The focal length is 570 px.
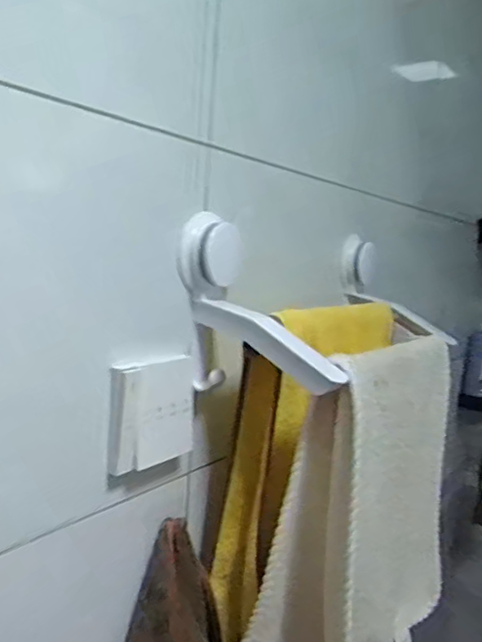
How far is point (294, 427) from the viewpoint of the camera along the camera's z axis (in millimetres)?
517

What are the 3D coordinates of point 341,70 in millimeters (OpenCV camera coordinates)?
(235, -588, 1365)

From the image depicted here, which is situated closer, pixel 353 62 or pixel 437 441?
pixel 437 441

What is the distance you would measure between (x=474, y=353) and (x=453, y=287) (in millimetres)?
160

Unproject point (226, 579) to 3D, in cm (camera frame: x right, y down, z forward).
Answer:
(-1.4, 24.5, 53.9)

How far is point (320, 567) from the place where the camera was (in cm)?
50.6

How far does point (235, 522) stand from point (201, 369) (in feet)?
0.494

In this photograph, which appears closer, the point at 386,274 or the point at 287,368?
the point at 287,368

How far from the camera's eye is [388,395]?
527mm

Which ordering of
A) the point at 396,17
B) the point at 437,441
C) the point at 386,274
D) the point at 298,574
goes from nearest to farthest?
the point at 298,574
the point at 437,441
the point at 396,17
the point at 386,274

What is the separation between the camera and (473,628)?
121.9cm

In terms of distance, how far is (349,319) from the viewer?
1.923ft

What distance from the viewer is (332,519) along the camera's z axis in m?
0.497

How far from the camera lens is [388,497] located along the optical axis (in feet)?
1.817

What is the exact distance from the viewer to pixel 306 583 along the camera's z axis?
0.510 m

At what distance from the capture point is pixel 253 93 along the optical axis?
1.637 meters

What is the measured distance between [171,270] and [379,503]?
0.290 meters

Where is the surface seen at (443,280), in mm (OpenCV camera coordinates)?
(429, -86, 1236)

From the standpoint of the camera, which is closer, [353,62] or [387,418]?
[387,418]

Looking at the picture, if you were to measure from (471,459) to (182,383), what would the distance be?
0.909 meters

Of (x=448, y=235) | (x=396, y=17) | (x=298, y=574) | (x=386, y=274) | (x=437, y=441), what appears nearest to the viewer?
(x=298, y=574)

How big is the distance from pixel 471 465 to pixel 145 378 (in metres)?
0.943

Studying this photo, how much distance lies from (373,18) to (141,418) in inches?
35.66
